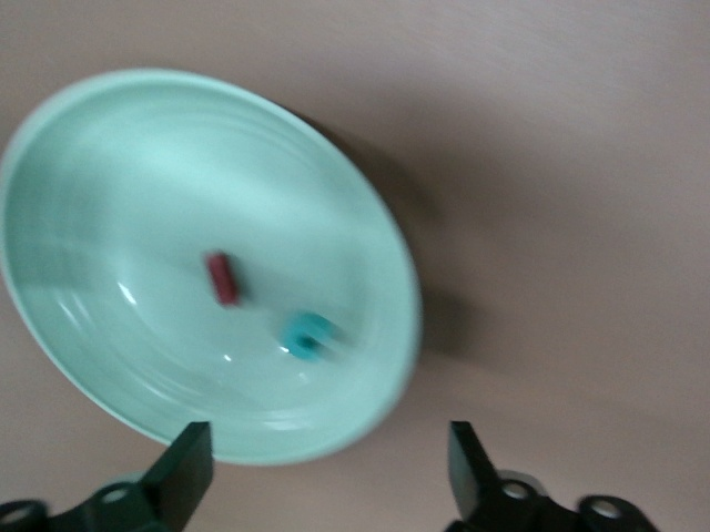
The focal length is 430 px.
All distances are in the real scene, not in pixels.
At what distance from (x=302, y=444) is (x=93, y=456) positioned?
0.18 metres

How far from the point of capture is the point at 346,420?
21.9cm

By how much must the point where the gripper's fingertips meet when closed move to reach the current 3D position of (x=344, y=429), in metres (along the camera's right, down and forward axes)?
(0.003, 0.019, 0.054)

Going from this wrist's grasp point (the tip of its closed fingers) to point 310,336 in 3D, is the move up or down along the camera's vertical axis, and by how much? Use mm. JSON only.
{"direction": "up", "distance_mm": 30}

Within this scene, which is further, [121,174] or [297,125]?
[121,174]

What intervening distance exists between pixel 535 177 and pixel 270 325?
0.466 feet

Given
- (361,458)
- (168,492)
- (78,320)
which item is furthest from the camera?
(361,458)

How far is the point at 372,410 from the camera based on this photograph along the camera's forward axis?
21.0 cm

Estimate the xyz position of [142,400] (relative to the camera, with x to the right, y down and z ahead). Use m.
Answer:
(-0.121, 0.073, 0.240)

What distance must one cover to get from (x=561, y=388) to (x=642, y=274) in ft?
0.23

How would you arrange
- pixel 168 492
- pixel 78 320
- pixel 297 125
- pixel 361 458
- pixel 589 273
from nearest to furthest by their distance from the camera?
pixel 168 492
pixel 297 125
pixel 589 273
pixel 78 320
pixel 361 458

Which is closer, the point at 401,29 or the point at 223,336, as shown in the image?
the point at 401,29

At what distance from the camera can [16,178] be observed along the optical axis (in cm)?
18.2

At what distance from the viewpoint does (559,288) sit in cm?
19.3

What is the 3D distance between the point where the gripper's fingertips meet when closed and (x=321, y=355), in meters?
0.06

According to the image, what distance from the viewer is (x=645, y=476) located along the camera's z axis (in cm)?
23.1

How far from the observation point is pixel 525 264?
191 mm

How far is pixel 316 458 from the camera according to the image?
267 mm

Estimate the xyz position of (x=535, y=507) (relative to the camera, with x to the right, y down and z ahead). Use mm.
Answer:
(42, 56, 100)

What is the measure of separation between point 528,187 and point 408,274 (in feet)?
0.20

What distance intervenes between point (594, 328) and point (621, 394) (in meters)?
0.04

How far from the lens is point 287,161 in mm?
180

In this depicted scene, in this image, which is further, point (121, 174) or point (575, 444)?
point (575, 444)

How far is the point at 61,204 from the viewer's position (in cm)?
19.8

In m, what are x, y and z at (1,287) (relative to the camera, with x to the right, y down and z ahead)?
(-0.205, 0.010, 0.245)

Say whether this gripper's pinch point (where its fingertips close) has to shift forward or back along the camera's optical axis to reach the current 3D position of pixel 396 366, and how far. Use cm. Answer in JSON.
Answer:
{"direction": "forward", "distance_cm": 3.4}
